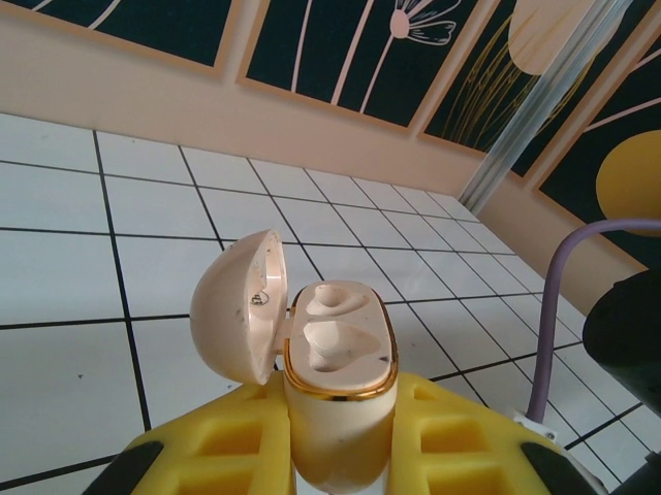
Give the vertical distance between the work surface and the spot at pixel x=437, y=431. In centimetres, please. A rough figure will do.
approx. 20 cm

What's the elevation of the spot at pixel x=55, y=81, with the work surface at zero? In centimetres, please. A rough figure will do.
approx. 5 cm

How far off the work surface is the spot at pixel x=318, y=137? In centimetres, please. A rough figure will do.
approx. 6 cm

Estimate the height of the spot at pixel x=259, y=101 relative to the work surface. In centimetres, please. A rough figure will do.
approx. 8 cm

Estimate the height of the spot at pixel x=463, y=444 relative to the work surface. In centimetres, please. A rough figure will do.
approx. 20 cm

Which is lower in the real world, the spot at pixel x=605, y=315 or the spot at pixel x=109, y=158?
the spot at pixel x=109, y=158

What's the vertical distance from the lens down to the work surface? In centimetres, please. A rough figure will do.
approx. 25 cm

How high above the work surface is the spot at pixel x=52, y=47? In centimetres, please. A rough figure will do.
approx. 8 cm

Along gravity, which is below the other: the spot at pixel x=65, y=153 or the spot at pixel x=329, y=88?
the spot at pixel x=65, y=153

